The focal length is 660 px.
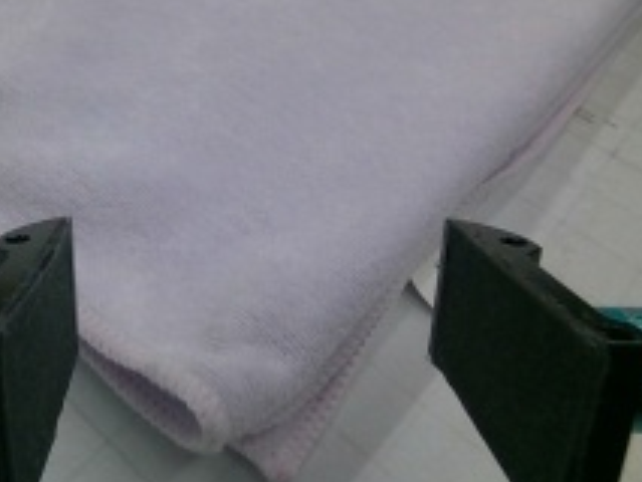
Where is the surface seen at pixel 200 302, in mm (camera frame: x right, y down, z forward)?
(-28, 14, 150)

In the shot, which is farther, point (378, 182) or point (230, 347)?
point (378, 182)

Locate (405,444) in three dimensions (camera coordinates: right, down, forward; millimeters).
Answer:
(19, 47, 158)

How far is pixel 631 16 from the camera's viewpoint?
0.880ft

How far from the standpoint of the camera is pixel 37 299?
0.078 metres

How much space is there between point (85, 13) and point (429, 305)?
13.8 centimetres

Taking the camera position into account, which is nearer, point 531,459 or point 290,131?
point 531,459

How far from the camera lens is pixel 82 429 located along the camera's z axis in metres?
0.142

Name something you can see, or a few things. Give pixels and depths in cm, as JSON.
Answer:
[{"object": "towel", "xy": [278, 146], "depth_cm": 18.9}]

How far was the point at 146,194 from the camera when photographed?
16.8 cm

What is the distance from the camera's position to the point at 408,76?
21.6cm

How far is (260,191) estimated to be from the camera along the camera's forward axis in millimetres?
178

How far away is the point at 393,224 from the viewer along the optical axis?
0.573 ft

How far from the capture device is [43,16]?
19.4 cm

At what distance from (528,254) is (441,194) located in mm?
91

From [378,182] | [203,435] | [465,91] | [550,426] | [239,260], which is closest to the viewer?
[550,426]

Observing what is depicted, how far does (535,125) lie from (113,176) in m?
0.133

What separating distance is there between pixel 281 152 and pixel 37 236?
105 millimetres
